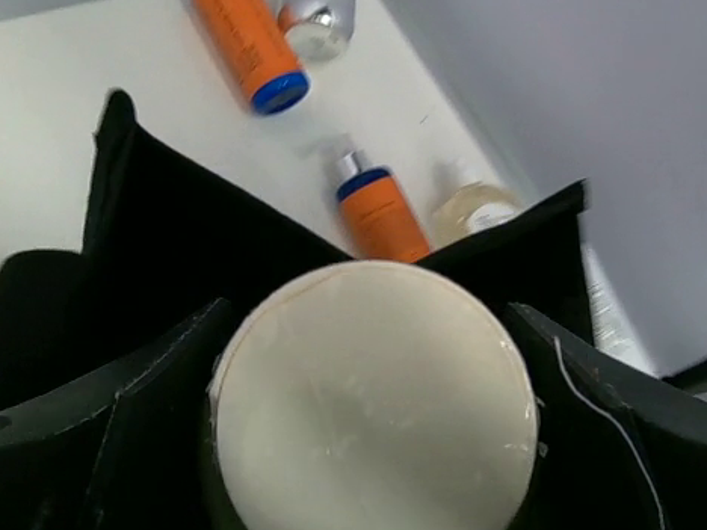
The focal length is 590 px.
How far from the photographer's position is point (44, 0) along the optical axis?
0.483 m

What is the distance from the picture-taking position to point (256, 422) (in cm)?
9.4

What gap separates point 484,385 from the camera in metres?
0.097

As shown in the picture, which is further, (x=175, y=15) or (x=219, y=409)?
(x=175, y=15)

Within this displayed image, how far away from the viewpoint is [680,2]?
515mm

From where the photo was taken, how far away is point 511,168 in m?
0.676

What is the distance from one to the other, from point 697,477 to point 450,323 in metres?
0.044

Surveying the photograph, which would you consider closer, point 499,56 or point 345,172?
point 345,172

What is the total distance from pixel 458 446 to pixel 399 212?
418 mm

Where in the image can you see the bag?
(169,254)

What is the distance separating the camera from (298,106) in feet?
1.826

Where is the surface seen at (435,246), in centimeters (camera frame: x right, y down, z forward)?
(8.1, -1.8, 57.5)

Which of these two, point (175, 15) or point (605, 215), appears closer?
point (175, 15)

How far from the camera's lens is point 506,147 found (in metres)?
0.690

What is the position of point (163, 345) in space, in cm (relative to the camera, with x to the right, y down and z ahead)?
(-3.6, 1.5, 11.6)

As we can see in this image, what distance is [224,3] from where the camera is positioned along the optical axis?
1.633 feet

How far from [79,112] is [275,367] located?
1.447ft

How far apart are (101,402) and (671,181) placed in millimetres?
649
